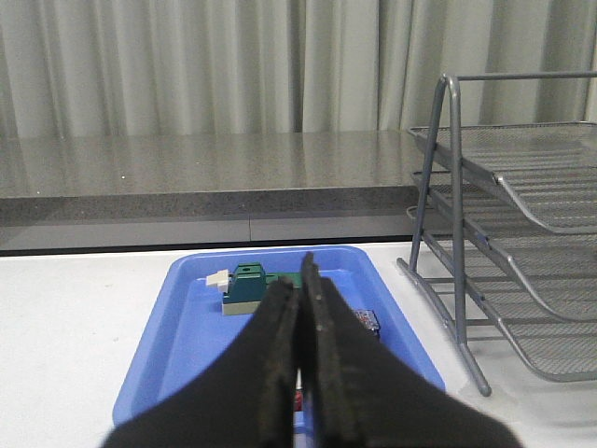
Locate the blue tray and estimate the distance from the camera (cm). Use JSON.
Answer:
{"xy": [186, 327], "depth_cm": 51.3}

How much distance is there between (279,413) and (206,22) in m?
1.228

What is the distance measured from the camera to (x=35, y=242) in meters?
0.727

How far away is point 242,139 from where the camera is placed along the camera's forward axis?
45.70 inches

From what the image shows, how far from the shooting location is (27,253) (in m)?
0.731

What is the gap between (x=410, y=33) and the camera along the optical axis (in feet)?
3.926

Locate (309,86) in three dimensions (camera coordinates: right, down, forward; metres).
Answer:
(0.026, -0.306, 1.196)

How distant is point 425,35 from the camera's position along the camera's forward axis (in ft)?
3.928

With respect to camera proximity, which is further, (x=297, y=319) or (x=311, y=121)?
(x=311, y=121)

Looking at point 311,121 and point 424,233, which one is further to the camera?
point 311,121

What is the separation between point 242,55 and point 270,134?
8.30 inches

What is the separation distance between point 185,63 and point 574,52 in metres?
1.042

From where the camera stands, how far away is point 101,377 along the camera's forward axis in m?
0.441

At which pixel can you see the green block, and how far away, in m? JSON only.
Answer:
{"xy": [249, 284], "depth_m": 0.528}

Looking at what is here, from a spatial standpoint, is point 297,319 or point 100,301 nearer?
point 297,319

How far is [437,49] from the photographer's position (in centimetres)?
123.8

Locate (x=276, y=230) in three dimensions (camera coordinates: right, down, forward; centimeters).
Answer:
(-3.7, 4.3, 74.1)

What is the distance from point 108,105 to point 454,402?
1.327m

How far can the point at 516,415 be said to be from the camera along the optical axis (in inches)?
15.14
